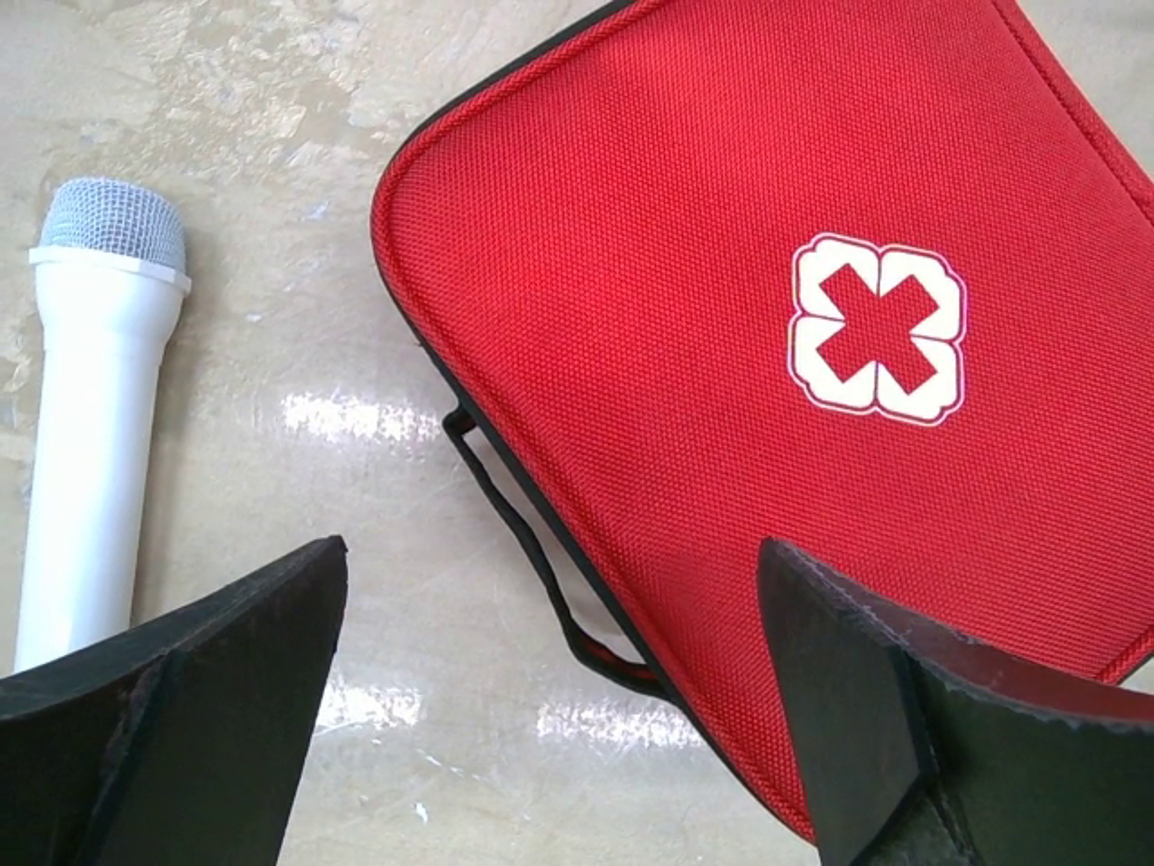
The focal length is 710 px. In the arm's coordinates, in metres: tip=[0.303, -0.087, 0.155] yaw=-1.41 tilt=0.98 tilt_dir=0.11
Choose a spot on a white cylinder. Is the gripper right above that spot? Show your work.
White cylinder: at (110, 307)
Spot straight below the gripper: (539, 547)
Offset right in the picture ≈ -0.150 m
Offset up in the picture ≈ 0.081 m
Picture right, in the arm's axes = (cos(yaw), sin(yaw)) = (cos(-1.41), sin(-1.41)) = (0.160, -0.987)
Picture up, in the arm's axes = (-sin(yaw), cos(yaw)) = (0.987, 0.160)
Move = offset right × picture right + offset up × picture up = -0.150 × (0.160, -0.987) + 0.081 × (0.987, 0.160) = (0.056, 0.161) m
Goal = tip + move = (0.303, -0.087) + (0.056, 0.161) = (0.359, 0.074) m
Distance to move = √(0.056² + 0.161²) = 0.170 m
Lined up (within 0.02 m)? 0.170 ≥ 0.02, so no
